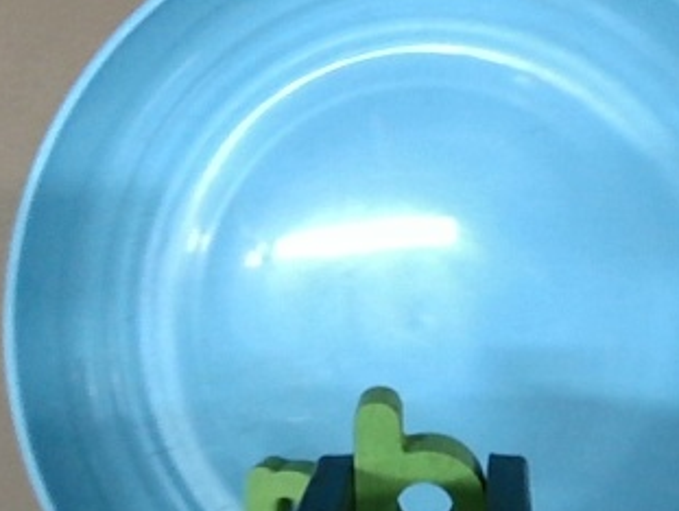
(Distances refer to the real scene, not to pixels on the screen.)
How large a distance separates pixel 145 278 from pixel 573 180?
114mm

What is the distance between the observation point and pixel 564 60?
194 mm

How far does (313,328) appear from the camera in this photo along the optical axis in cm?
22.3

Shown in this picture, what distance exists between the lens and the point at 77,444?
228 mm

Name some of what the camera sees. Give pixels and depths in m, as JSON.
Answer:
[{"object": "blue plate", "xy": [180, 230], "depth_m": 0.230}]

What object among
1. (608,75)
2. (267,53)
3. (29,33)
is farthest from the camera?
(29,33)

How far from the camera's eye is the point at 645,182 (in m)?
0.19

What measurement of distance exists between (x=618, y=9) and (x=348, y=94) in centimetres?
7.0

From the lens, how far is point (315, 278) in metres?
0.22

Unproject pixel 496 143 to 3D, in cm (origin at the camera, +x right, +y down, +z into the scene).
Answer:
(3.9, -2.8, 20.5)

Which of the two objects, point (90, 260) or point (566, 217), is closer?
point (566, 217)

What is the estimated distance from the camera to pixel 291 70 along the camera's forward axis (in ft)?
0.71

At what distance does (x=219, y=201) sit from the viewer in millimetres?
227

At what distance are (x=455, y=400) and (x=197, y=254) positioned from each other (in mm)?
77

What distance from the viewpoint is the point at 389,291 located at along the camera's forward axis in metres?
0.22

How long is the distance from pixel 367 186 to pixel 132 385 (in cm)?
8.1

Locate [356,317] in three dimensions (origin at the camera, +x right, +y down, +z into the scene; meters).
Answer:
(0.005, 0.016, 0.219)
